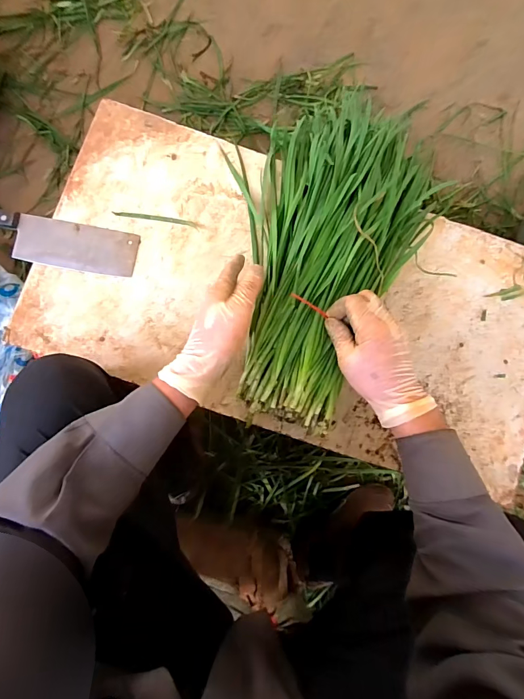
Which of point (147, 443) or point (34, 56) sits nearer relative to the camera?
point (147, 443)

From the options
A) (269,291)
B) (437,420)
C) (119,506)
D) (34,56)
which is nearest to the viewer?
(119,506)

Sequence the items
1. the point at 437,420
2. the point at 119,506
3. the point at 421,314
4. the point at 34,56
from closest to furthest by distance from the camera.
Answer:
the point at 119,506 → the point at 437,420 → the point at 421,314 → the point at 34,56

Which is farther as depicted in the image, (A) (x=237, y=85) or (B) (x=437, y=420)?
(A) (x=237, y=85)

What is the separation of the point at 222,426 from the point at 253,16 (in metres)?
1.030

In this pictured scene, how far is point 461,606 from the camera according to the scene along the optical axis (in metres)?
0.345

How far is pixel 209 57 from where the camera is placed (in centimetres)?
87.7

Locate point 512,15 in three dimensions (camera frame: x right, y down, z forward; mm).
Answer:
(668, -895, 965)

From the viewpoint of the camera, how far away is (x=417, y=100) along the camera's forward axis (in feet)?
3.007

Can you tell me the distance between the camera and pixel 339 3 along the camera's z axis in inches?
35.62

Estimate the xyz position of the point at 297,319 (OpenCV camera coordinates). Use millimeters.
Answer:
(44, -38, 453)

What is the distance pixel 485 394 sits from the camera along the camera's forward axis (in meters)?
0.560

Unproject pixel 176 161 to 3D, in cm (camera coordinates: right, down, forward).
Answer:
(-13.2, -28.9, 54.6)

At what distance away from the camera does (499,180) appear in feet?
3.043

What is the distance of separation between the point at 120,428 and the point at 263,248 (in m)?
0.322

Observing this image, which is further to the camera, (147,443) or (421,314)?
(421,314)

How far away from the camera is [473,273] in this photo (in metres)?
0.571

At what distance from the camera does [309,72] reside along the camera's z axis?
2.933ft

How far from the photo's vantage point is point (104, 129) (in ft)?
1.762

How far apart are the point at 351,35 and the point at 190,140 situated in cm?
68.5

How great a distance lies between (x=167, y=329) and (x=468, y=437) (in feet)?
1.545

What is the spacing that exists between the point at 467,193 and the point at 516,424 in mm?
630

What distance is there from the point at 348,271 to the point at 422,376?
208mm
